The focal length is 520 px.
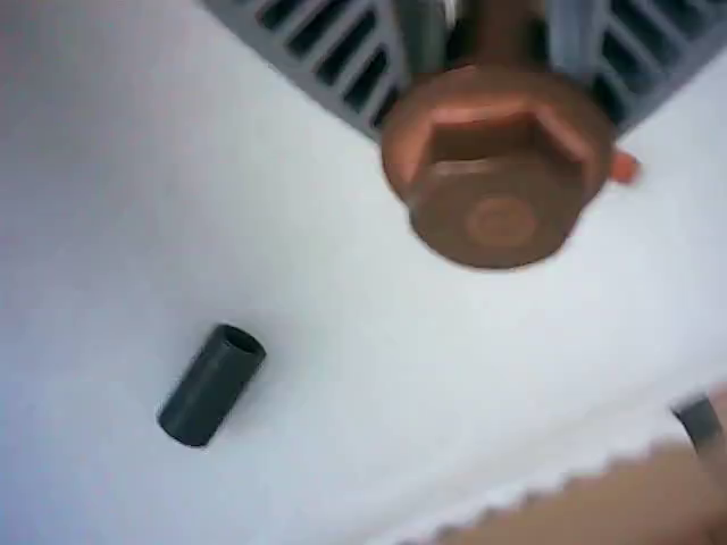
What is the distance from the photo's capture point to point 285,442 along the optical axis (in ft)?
0.990

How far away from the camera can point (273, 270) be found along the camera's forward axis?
0.326 meters

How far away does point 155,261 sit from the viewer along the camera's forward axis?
1.076 feet

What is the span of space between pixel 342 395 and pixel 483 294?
0.107 meters

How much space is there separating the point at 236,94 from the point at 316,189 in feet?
0.290

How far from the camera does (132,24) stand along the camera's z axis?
367 mm

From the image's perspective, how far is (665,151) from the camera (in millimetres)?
332

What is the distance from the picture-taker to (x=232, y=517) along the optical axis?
0.960 ft

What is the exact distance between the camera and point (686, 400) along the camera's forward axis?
0.995 feet

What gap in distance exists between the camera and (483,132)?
0.067 metres

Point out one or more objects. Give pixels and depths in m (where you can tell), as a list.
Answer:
- black sleeve (210,385)
- copper bolt (494,170): 0.065 m
- white sheet (103,170): 0.342 m

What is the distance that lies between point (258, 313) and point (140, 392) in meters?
0.083

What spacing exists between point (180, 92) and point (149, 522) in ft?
0.891

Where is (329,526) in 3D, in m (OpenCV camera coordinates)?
(-0.012, 0.146, 0.291)

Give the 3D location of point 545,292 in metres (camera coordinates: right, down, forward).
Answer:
(0.120, 0.016, 0.320)
